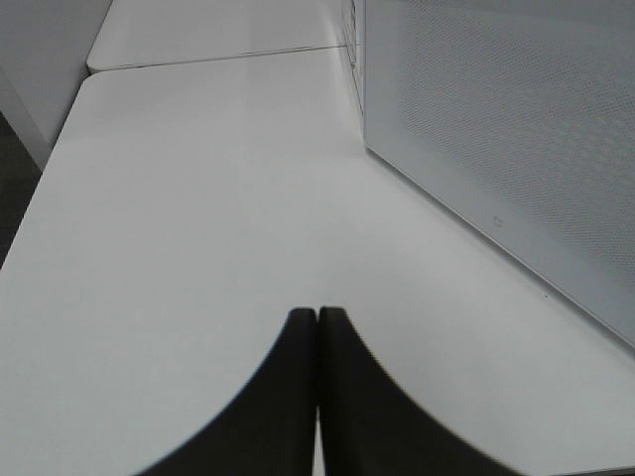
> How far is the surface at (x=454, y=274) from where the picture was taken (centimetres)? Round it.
42
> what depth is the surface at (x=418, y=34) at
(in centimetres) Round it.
39
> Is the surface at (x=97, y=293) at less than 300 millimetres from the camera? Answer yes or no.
No.
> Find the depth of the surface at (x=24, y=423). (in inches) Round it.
14
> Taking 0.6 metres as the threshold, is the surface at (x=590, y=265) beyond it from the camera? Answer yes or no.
No.
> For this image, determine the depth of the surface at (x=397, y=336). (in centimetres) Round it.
38
